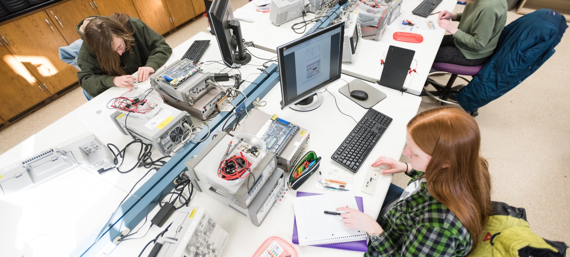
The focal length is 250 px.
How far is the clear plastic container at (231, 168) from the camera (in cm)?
100.1
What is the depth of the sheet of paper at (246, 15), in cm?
256.2
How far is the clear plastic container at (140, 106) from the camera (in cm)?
137.0
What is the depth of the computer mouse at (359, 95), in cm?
160.5
